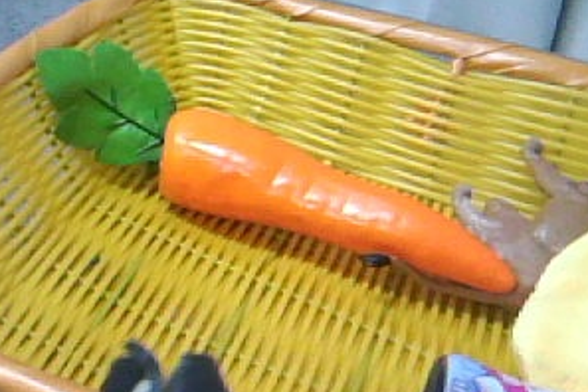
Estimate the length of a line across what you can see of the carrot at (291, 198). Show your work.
Physical size: about 17.8 cm
Edge pixels: (37, 69), (464, 286)
Size in the image = sqrt((464 - 37)^2 + (286 - 69)^2) = 479 px
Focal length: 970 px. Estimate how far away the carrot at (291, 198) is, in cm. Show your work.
Distance = focal length * physical size / size in the image = 970 * 17.8 / 479 = 36.0 cm
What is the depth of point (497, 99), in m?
0.42
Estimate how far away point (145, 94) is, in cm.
39.8
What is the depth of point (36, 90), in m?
0.37
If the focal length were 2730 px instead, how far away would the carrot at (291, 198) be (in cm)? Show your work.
Distance = focal length * physical size / size in the image = 2730 * 17.8 / 479 = 101.4 cm
